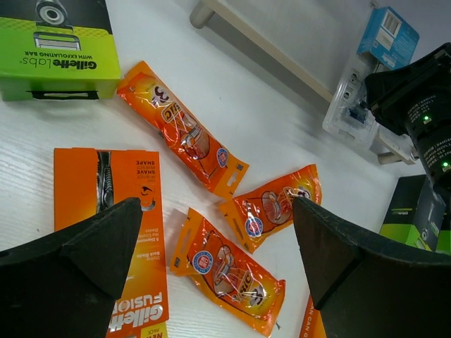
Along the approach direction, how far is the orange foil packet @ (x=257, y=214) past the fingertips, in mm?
105 millimeters.
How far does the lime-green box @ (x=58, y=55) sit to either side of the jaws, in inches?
5.5 inches to the left.
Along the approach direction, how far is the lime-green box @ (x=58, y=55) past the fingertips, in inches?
5.7 inches.
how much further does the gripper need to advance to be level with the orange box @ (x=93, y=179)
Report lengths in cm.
7.7 centimeters.
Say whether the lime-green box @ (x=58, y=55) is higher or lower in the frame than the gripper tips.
Higher.
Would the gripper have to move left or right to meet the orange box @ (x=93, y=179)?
Left.
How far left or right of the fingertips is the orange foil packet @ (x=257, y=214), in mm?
46 millimeters to the right.
